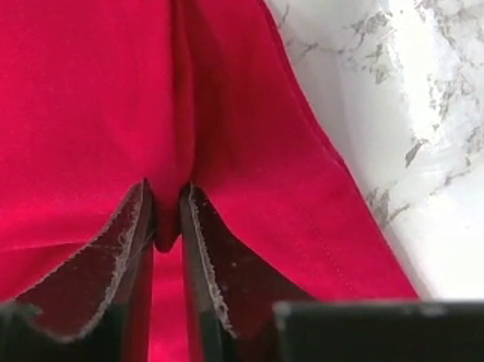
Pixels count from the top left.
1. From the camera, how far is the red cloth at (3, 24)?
15.9 cm
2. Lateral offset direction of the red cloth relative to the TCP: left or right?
Left
